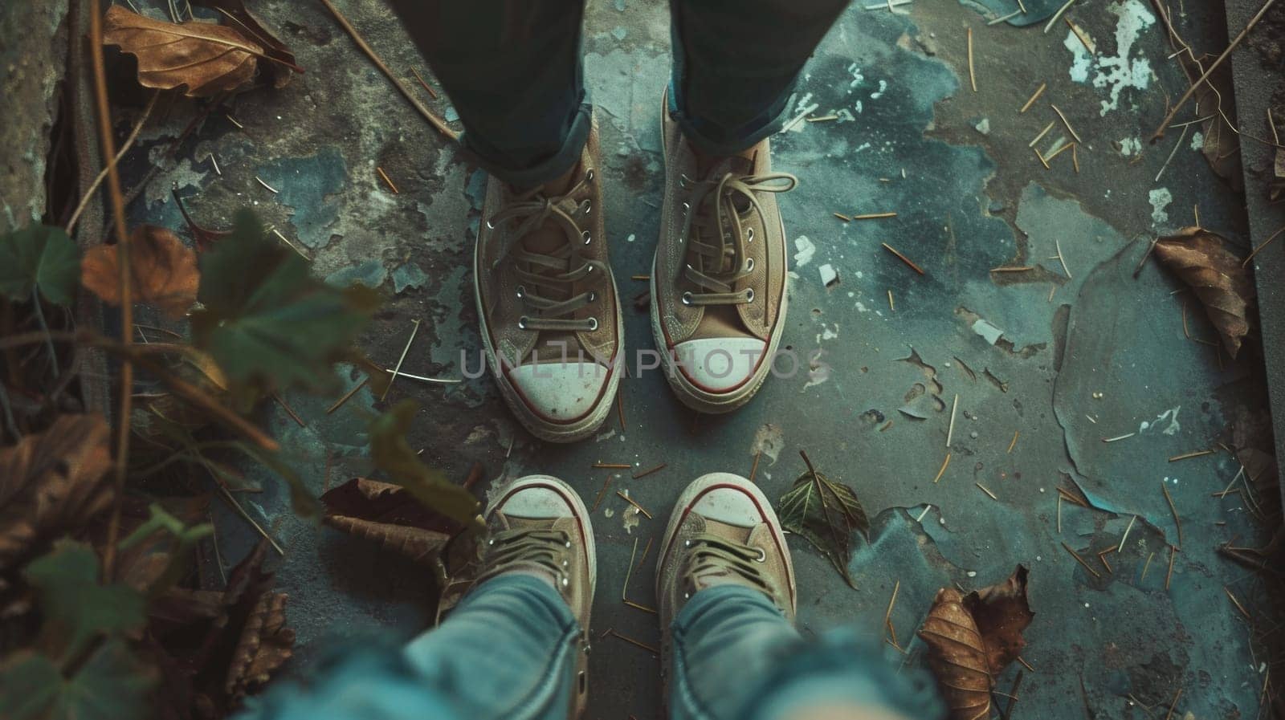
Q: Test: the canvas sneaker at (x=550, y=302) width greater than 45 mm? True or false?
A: true
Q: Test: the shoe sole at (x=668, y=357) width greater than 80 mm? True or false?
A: true
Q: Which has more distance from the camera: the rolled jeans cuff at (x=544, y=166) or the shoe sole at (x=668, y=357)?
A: The farther one is the shoe sole.
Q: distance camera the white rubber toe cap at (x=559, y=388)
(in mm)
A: Roughly 690 mm from the viewpoint.
